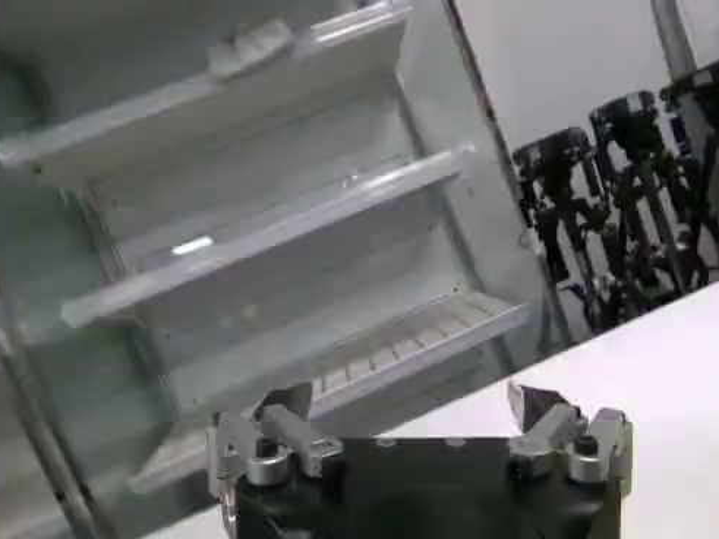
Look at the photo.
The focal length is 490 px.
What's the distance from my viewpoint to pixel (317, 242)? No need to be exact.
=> 1.37 metres
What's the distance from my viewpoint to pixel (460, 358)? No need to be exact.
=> 1.38 metres
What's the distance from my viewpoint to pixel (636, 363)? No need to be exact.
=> 0.49 metres
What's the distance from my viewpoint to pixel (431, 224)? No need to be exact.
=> 1.39 metres
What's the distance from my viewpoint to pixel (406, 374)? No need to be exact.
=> 1.01 metres
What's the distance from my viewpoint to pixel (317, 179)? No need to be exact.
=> 1.39 metres
